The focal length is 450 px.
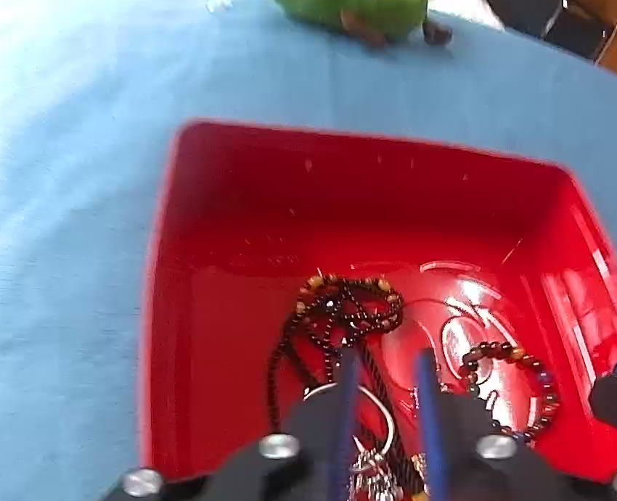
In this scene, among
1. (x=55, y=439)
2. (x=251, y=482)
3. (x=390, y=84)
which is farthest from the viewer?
(x=390, y=84)

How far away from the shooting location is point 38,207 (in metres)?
0.25

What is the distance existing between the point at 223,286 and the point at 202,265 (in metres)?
0.02

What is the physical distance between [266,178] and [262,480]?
0.654ft

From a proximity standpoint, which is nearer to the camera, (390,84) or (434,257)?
(434,257)

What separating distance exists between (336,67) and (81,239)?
26.8 centimetres

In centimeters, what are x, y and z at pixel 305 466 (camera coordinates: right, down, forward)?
(-0.2, 4.0, 7.7)

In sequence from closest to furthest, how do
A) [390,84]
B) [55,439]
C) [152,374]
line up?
[152,374]
[55,439]
[390,84]

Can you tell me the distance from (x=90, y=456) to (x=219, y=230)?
147 mm

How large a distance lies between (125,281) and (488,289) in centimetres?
22.4

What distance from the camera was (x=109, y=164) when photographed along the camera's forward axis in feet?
0.91

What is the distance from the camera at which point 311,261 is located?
0.27m

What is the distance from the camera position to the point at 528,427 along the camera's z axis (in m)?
0.22

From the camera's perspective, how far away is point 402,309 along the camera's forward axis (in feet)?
0.83

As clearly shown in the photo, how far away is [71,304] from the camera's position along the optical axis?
218mm

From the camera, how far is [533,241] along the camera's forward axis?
0.981 feet

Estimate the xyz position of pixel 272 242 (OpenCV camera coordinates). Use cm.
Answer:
(-2.2, -0.5, 26.7)

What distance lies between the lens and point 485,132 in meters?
0.38

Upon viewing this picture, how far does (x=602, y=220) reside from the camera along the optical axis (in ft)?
1.13

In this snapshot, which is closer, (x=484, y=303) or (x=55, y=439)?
(x=55, y=439)

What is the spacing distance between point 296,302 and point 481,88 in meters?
0.33

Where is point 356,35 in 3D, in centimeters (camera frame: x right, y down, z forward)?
(4.2, -22.0, 41.8)

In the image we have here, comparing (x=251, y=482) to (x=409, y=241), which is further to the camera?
(x=409, y=241)
